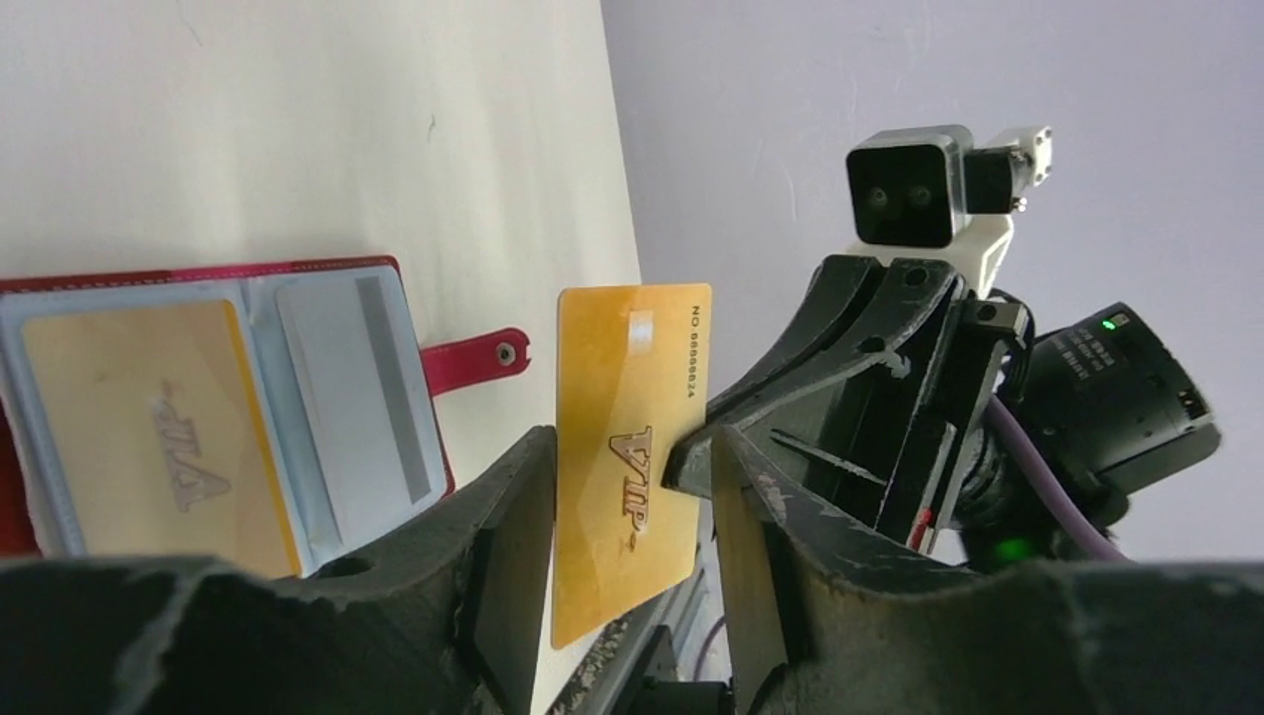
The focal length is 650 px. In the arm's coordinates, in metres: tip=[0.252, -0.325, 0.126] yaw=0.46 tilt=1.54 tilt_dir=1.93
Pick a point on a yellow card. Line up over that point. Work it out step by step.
Yellow card: at (142, 368)
Spot straight below the gripper: (600, 444)
Gap right in the image ≈ -0.043 m
Gap up in the image ≈ 0.015 m
Image right, in the arm's axes = (cos(yaw), sin(yaw)) = (cos(0.46), sin(0.46)) = (0.896, 0.444)
Image up, in the arm's axes = (-sin(yaw), cos(yaw)) = (-0.444, 0.896)
Move = gap right * image right + gap up * image up = -0.043 * (0.896, 0.444) + 0.015 * (-0.444, 0.896) = (-0.045, -0.006) m
Goal = tip + move = (0.252, -0.325) + (-0.045, -0.006) = (0.207, -0.331) m
Length of the move = sqrt((-0.045)^2 + (-0.006)^2) = 0.045 m
Lined up already (within 0.02 m)? 0.045 >= 0.02, so no
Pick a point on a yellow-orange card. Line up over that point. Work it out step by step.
Yellow-orange card: at (634, 328)
Spot straight below the gripper: (600, 444)
Gap right in the image ≈ -0.009 m (as if seen from straight overhead; perspective puts the point's pixel right of the landing spot)
Gap up in the image ≈ 0.025 m
Image right, in the arm's axes = (cos(yaw), sin(yaw)) = (cos(0.46), sin(0.46)) = (0.896, 0.444)
Image up, in the arm's axes = (-sin(yaw), cos(yaw)) = (-0.444, 0.896)
Move = gap right * image right + gap up * image up = -0.009 * (0.896, 0.444) + 0.025 * (-0.444, 0.896) = (-0.019, 0.018) m
Goal = tip + move = (0.252, -0.325) + (-0.019, 0.018) = (0.233, -0.307) m
Length of the move = sqrt((-0.019)^2 + 0.018^2) = 0.026 m
Lined up already (within 0.02 m)? 0.026 >= 0.02, so no
